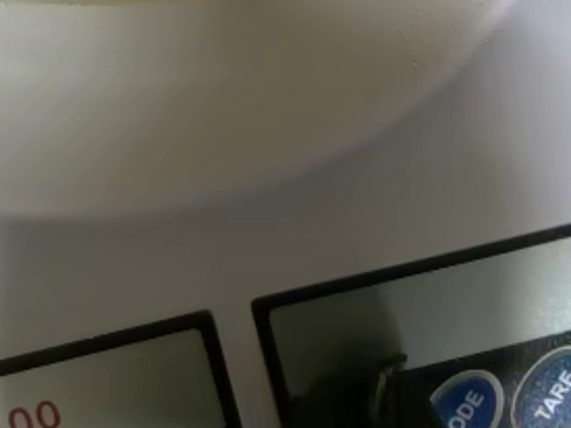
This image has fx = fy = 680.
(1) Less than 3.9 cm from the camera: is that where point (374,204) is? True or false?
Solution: False
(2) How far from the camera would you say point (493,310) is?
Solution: 9.4 cm
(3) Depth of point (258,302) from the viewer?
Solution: 9.4 cm
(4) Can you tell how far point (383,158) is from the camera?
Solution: 9.2 cm
